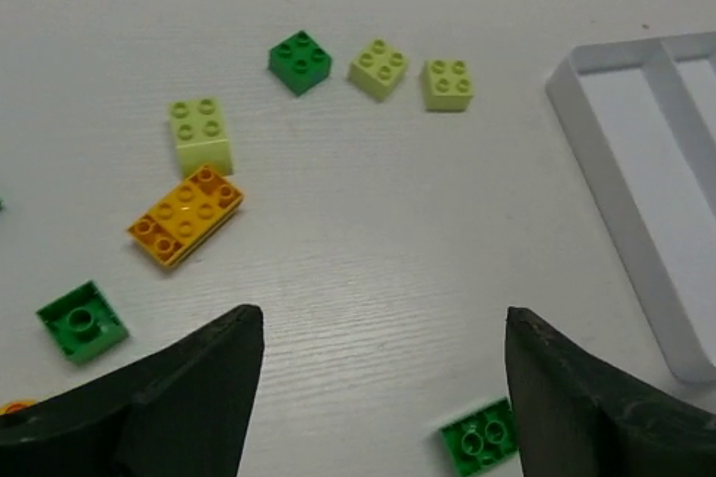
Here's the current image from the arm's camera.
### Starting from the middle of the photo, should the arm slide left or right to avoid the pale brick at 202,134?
right

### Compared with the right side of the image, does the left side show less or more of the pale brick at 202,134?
more

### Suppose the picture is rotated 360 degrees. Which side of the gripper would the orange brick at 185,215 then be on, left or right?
left

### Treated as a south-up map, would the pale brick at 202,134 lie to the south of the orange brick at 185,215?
yes

